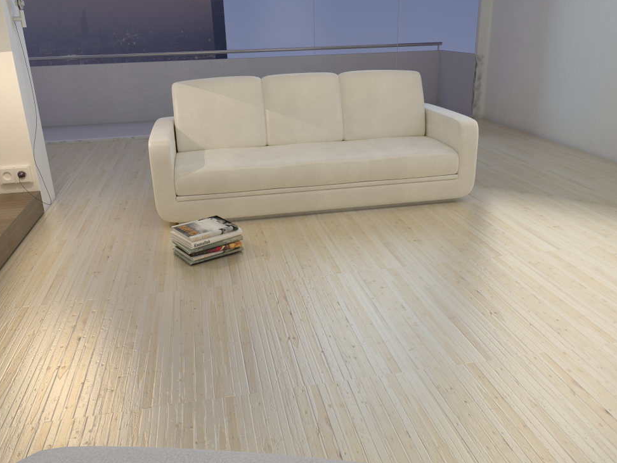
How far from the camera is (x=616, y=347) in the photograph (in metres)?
2.19

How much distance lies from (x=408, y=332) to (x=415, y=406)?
1.58 feet

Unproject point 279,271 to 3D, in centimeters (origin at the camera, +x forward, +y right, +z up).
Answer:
(293, -15, -21)

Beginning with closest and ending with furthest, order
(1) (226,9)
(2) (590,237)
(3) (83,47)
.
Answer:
1. (2) (590,237)
2. (1) (226,9)
3. (3) (83,47)

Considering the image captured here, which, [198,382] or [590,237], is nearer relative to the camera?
[198,382]

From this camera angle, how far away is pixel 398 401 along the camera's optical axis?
1.91m

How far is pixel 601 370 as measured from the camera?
6.74 ft

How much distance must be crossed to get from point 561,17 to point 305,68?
106 inches

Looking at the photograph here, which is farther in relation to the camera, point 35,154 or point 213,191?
point 35,154

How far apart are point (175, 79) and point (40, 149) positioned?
142 inches

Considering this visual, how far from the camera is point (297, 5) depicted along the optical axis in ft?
20.6

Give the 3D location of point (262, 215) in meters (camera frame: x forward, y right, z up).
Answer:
(3.70, -0.30, 0.11)

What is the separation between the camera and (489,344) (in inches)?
88.1

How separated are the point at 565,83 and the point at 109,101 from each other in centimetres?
538

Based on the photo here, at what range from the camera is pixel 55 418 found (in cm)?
187

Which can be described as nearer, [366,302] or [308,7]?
[366,302]

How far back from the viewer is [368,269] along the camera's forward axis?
2.93 meters

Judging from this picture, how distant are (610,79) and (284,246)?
11.4ft

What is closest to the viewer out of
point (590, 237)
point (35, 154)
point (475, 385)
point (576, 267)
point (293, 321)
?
point (475, 385)

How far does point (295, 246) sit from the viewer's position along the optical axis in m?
3.26

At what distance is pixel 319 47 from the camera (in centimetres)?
648

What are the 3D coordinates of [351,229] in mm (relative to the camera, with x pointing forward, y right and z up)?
(3488, 267, 10)

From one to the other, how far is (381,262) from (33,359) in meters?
1.72
